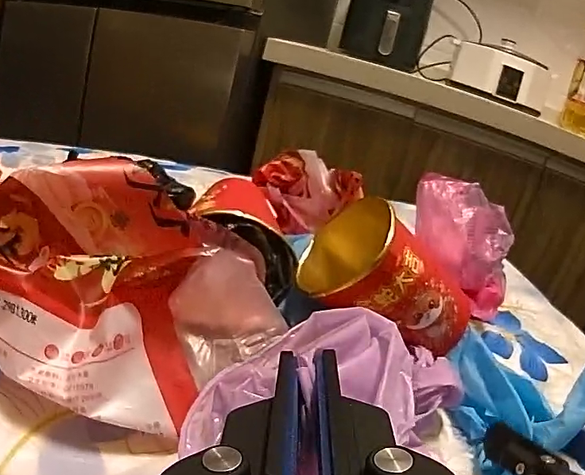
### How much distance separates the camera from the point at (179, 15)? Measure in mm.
890 mm

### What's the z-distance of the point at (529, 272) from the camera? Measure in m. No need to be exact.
0.99 m

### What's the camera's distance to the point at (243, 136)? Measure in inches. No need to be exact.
41 in

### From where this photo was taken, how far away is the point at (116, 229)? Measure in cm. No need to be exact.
20 cm

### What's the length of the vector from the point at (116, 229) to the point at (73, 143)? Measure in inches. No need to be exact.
39 in

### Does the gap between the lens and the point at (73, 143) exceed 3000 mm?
nope

